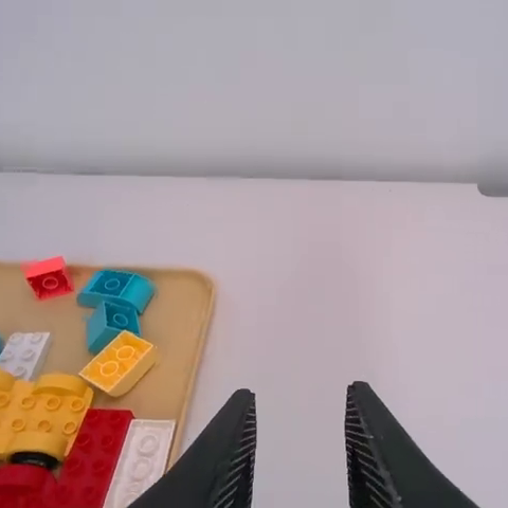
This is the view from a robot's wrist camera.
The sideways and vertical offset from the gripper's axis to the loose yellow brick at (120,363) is 5 inches left and 6 inches down.
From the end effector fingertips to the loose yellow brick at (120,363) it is 10 inches.
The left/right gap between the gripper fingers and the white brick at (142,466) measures 4 inches left.
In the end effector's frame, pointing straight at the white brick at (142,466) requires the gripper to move down.
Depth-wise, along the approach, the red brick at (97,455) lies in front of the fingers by 4 inches.
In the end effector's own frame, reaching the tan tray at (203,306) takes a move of 4 inches left, 5 inches down and 10 inches forward.
